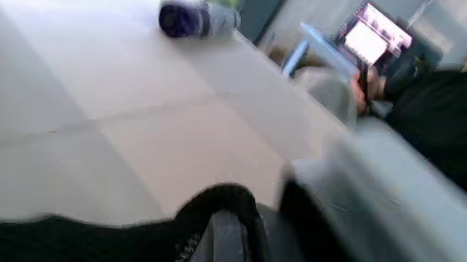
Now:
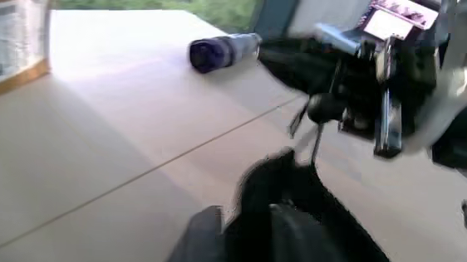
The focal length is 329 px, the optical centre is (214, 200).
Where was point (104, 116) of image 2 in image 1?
[43, 55]
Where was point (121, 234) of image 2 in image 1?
[31, 188]
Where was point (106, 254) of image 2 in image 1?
[5, 208]
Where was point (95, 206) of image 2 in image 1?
[6, 152]
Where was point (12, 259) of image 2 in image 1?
out of view
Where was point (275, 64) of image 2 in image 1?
moved
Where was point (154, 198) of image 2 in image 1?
[82, 156]
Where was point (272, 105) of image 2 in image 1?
[238, 87]
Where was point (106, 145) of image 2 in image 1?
[38, 87]
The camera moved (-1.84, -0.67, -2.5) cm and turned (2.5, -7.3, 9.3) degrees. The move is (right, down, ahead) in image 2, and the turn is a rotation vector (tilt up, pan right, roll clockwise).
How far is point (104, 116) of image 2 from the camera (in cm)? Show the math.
In image 1: (43, 55)
Lens distortion: small
Without the rotation = (43, 55) rotated by (-2.5, 7.3, -9.3) degrees = (77, 103)
Parallax in x = 77 - 104 = -27 px
Pixels from centre = 77 - 214 = -137 px
Depth = (focal length × move right - pixels from centre × move ahead) / parallax = (329 × (-1.84) - (-137) × (-2.5)) / (-27) = (-605.36 - 342.5) / (-27) = -947.86 / (-27) = 35.1 cm
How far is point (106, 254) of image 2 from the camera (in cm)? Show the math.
In image 1: (5, 208)
Lens distortion: small
Without the rotation = (5, 208) rotated by (-2.5, 7.3, -9.3) degrees = (64, 250)
Parallax in x = 64 - 106 = -42 px
Pixels from centre = 64 - 214 = -150 px
Depth = (focal length × move right - pixels from centre × move ahead) / parallax = (329 × (-1.84) - (-150) × (-2.5)) / (-42) = (-605.36 - 375) / (-42) = -980.36 / (-42) = 23.3 cm
